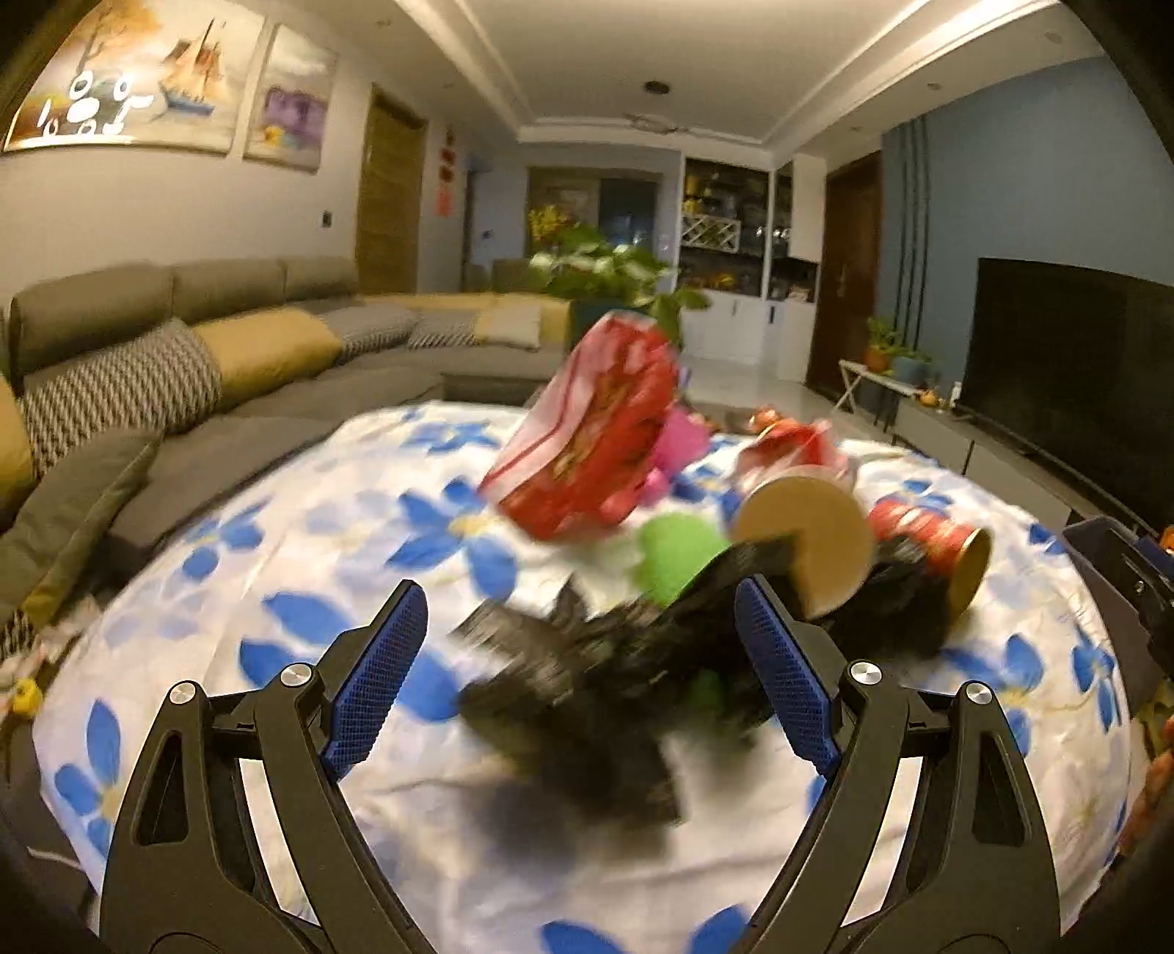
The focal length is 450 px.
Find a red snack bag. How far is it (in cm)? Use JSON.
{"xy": [593, 441], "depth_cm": 27.3}
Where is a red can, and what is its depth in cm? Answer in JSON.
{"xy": [933, 541], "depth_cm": 20.1}
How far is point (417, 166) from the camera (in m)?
2.82
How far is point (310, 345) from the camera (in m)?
1.39
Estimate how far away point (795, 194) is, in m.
3.55
